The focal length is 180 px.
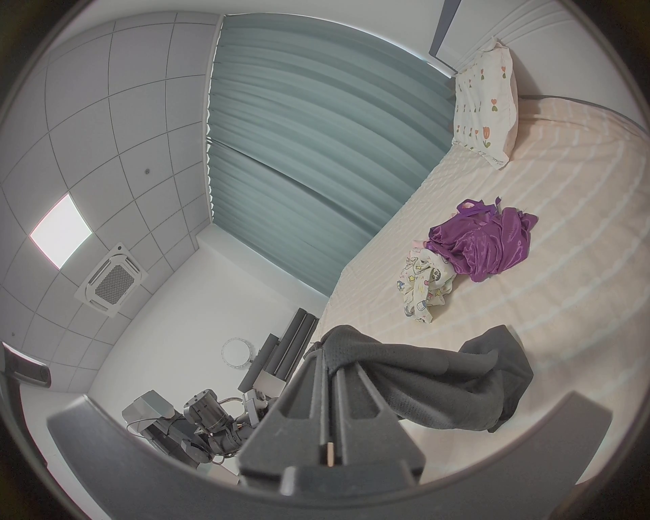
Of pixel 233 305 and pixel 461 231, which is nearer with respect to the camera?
pixel 461 231

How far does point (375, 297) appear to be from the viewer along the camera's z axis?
2.806ft

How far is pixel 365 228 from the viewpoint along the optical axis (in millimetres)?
1966

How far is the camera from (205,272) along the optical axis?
2.97m

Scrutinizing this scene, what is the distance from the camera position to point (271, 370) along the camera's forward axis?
2.34m

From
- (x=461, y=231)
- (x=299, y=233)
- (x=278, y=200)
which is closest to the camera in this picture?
(x=461, y=231)

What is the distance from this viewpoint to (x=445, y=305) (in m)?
0.42

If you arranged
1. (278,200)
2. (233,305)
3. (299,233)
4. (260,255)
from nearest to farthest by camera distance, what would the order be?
(278,200), (299,233), (233,305), (260,255)

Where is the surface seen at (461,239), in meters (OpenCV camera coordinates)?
(0.362, -0.055, 0.390)

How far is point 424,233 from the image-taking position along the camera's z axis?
730mm

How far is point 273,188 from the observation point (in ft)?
6.81

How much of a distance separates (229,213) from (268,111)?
185.9 centimetres

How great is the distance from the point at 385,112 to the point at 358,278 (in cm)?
137.9

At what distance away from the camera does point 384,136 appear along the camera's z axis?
126.0 centimetres

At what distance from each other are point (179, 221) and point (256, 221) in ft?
4.32

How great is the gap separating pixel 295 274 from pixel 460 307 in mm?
3049

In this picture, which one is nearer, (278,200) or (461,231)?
(461,231)

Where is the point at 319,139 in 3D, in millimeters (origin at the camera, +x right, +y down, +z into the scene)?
(-44, -1149, 1478)

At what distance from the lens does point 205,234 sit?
2986 millimetres

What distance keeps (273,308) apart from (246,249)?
1.24 m

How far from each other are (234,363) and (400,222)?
307.6 centimetres

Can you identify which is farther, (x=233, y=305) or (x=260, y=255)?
(x=260, y=255)

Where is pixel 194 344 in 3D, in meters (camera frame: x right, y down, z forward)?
(-2.158, 1.392, 2.324)
